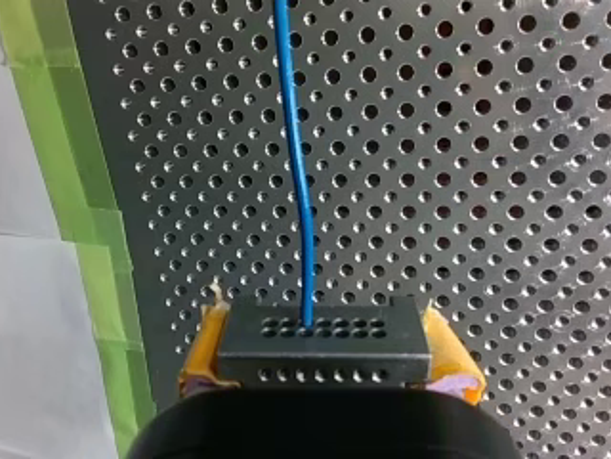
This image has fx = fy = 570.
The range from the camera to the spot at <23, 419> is 51.8cm.
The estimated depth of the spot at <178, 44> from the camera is 33.5cm.
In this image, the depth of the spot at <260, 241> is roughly 37.4cm.
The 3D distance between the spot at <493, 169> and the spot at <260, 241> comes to 15.0cm.
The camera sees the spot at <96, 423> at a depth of 48.6cm.
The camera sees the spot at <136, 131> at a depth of 36.4cm.
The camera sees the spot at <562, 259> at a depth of 33.1cm.
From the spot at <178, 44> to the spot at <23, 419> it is 37.7cm.
